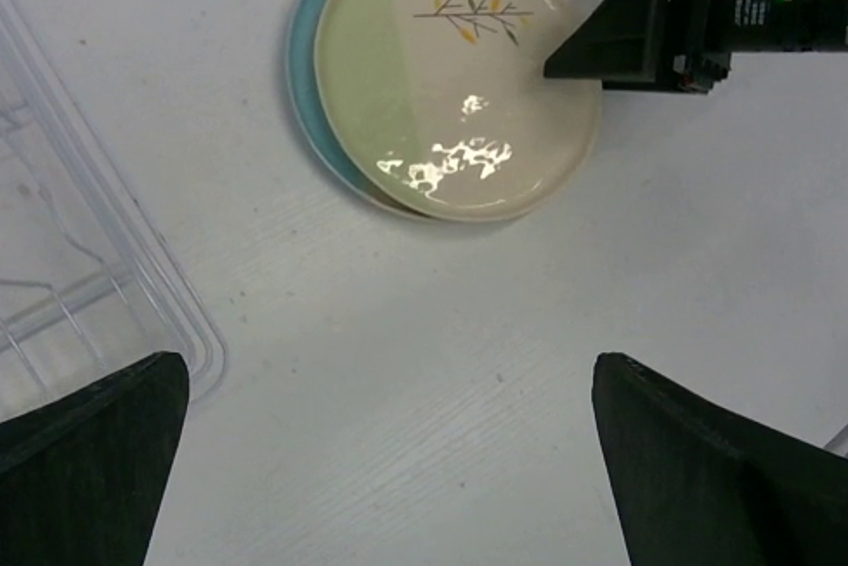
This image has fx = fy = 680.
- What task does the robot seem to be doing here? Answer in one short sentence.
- It seems to be handling dishes, perhaps moving plates to or from the rack.
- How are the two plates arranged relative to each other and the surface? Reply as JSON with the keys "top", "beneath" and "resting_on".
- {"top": "green and beige plate with a branch design", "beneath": "blue plate", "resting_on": "white surface"}
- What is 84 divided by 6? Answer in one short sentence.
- 84 divided by 6 is 14.
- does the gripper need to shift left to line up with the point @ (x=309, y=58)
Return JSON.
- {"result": true}
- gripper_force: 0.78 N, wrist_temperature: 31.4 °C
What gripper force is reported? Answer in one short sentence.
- The reported gripper force is 0.78 N.
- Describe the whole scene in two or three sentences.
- Two overlapping round plates rest on a white, slightly speckled surface, the upper one glossy with green and beige areas and a leafy branch design. A clear plastic bin or rack with wire inside sits at the left. Dark gripper fingers show in the lower corners, and another black mechanical part reaches in from the upper right.
